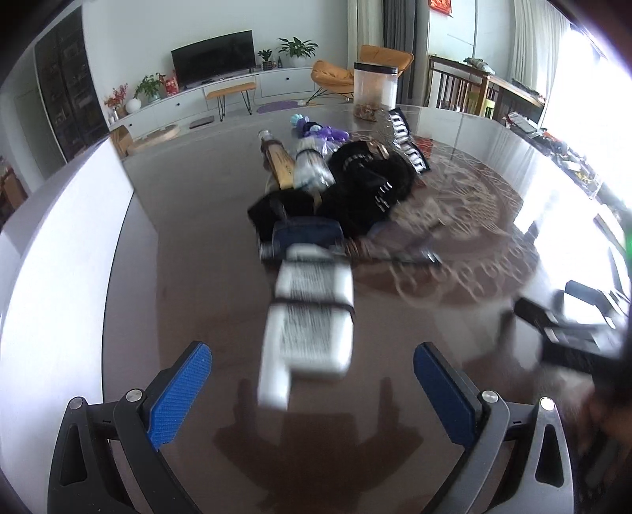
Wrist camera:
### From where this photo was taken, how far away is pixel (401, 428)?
I'd estimate 11.6 centimeters.

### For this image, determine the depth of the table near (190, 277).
It's about 18.8 centimeters away.

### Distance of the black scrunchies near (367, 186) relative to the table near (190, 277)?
That's roughly 16.3 centimeters.

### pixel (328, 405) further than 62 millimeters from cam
Yes

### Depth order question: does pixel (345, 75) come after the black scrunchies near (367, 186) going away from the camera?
Yes

